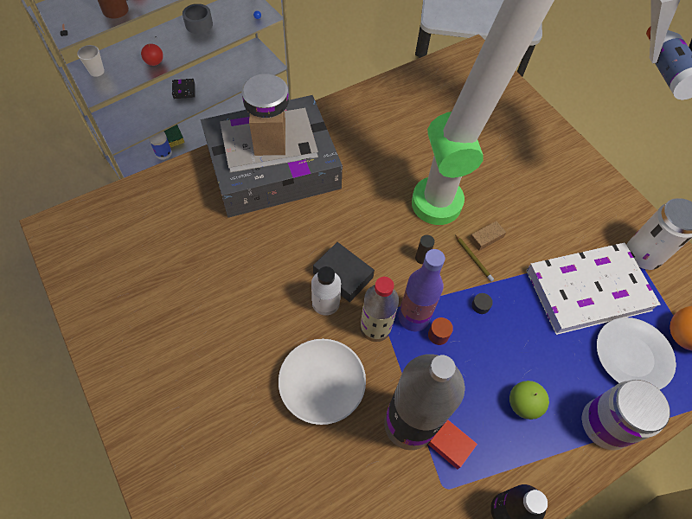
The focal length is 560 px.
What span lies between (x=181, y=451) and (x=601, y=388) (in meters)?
0.744

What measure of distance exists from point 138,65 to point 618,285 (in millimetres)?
1606

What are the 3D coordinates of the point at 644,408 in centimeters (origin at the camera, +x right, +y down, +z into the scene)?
(45.9, 22.9, 85.6)

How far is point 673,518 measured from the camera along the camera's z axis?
1.384 metres

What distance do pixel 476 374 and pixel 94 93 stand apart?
1499 mm

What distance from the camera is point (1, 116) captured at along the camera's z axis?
2329 millimetres

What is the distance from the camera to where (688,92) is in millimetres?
882

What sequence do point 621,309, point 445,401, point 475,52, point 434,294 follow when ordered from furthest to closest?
point 475,52 → point 621,309 → point 434,294 → point 445,401

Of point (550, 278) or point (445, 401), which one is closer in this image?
point (445, 401)

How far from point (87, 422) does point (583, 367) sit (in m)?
1.467

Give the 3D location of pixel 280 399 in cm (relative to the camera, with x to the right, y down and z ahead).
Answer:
(-11.4, 24.5, 97.6)

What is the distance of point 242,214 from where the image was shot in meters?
1.159

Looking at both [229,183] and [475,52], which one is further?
[475,52]

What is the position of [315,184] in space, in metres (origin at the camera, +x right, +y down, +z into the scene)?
(-0.064, -0.155, 1.155)

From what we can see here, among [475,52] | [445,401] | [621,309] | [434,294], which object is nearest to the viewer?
[445,401]

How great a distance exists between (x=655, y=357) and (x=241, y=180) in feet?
2.795

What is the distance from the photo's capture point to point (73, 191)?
7.079 feet

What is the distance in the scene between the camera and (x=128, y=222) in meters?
1.140

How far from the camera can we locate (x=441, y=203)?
44.48 inches

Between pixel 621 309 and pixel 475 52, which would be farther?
pixel 475 52

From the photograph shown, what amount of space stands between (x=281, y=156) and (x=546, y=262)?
0.563 metres

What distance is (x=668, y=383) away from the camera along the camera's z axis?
99.5 centimetres

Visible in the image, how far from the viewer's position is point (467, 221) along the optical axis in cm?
117.1
